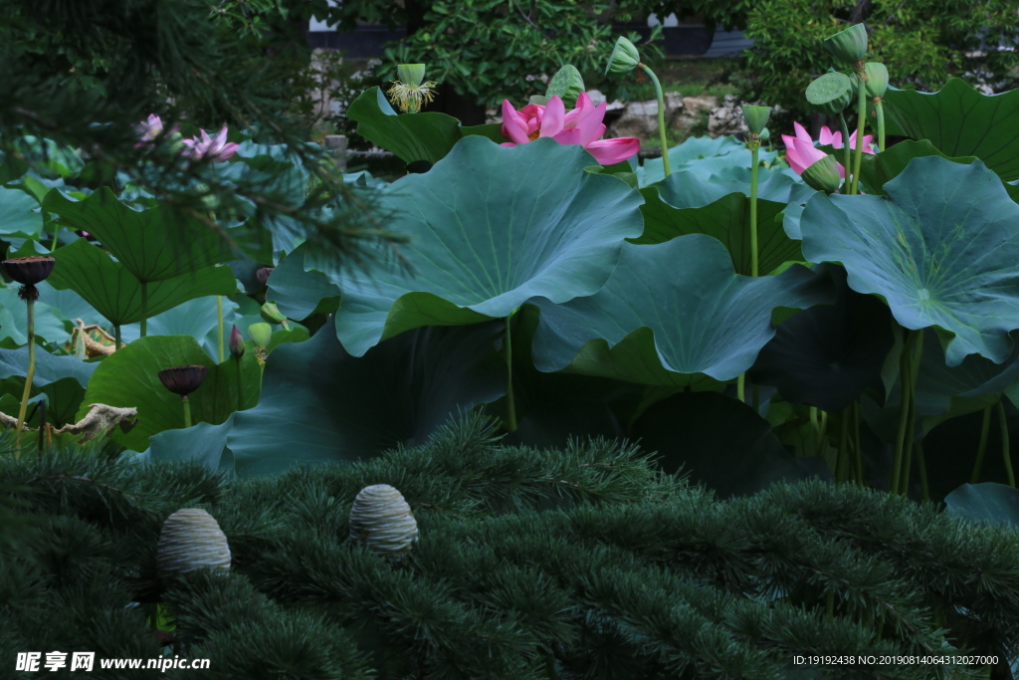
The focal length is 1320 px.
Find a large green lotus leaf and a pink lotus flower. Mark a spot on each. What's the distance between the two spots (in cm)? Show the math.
Large green lotus leaf: pixel (492, 238), depth ≈ 190.3 cm
Pink lotus flower: pixel (566, 127), depth ≈ 202.3 cm
Gap in the image plane ≈ 21.1 cm
Depth gap = 202.3 - 190.3 = 12.0 cm
Total distance = √(gap in the image plane² + depth gap²) = √(21.1² + 12.0²) = 24.3 cm
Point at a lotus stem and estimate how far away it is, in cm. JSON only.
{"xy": [903, 408], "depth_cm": 170.1}
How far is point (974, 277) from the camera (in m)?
1.724
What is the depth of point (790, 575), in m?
1.281
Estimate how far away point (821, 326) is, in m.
1.808
